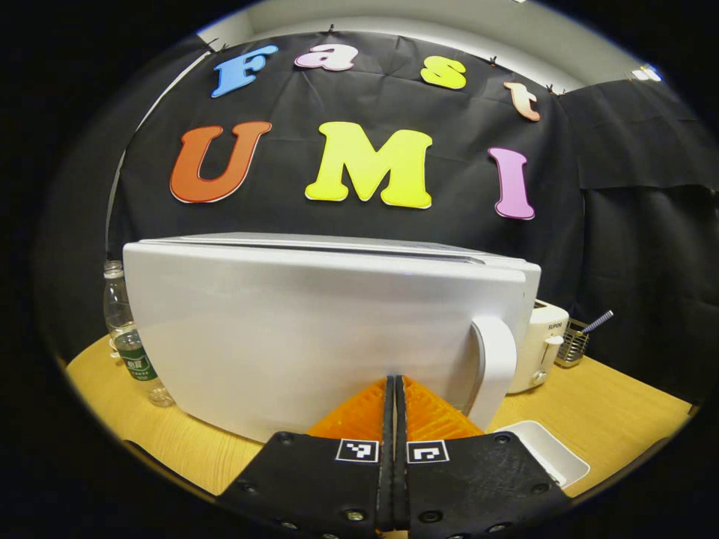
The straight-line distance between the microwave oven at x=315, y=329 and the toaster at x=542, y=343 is 306 mm.
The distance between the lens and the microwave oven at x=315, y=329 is 125 mm.
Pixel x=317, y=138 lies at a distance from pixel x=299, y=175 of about 137 mm.
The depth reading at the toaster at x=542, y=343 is 243 mm.
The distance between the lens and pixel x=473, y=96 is 589 mm.
